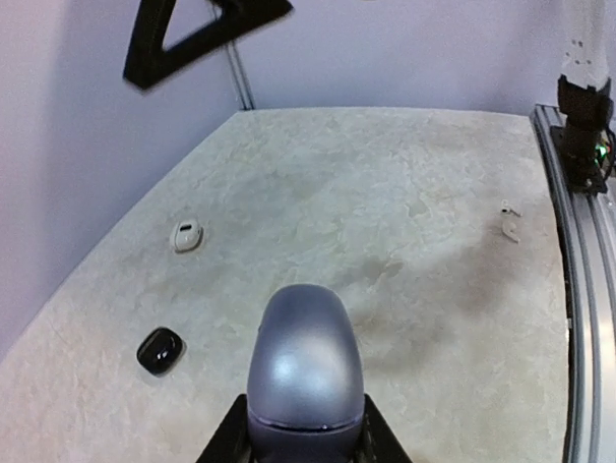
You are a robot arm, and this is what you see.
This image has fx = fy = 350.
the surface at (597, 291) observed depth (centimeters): 28.3
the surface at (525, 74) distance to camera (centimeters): 56.6
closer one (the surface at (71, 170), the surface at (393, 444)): surface at (393, 444)
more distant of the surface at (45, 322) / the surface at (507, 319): surface at (45, 322)
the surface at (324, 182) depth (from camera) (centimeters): 53.1
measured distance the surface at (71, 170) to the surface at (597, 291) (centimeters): 77.7
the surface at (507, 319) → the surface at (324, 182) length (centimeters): 33.3
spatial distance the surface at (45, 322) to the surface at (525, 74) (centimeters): 98.8
